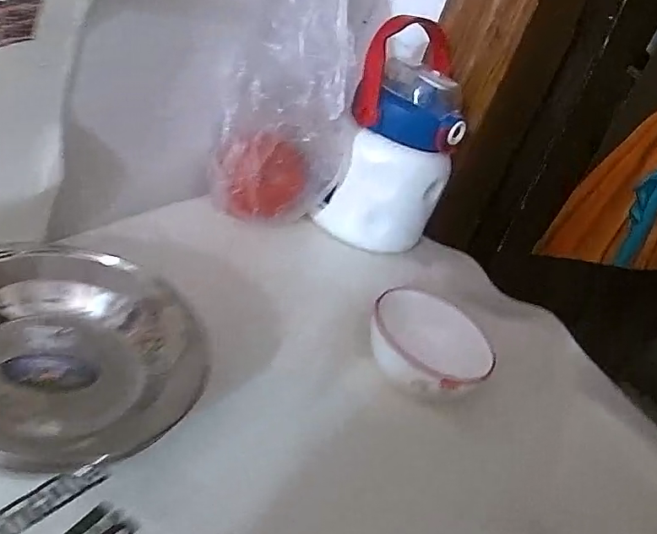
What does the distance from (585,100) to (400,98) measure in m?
0.40

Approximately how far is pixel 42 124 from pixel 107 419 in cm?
19.2

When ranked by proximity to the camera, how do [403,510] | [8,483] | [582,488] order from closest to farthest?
[8,483] → [403,510] → [582,488]

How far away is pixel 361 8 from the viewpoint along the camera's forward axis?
1.935 ft

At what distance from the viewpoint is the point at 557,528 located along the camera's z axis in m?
0.36

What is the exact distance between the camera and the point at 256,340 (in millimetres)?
402

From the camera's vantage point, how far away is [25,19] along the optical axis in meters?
0.31

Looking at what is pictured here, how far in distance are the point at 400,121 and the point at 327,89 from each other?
83mm

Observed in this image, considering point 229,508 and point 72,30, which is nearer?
point 229,508

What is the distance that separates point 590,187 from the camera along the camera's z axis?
35.57 inches

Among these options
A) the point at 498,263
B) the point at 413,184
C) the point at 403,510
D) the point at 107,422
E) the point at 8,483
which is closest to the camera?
the point at 8,483

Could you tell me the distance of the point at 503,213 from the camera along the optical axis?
0.85m

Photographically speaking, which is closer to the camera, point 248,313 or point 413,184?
point 248,313

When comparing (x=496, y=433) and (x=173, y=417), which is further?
(x=496, y=433)

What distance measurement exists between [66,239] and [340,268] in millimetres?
215

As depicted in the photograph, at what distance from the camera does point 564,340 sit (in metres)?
0.55

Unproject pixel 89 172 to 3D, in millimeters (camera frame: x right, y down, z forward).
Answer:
(-162, -70, 415)

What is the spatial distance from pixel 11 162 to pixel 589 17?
2.180 ft

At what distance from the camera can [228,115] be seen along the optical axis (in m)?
0.48

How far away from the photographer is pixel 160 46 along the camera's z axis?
40.9 cm

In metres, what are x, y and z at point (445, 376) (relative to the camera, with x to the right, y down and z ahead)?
(0.073, 0.066, 0.385)

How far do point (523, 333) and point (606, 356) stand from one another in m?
1.01

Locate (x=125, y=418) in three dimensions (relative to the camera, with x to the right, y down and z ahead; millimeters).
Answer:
(-97, 71, 284)
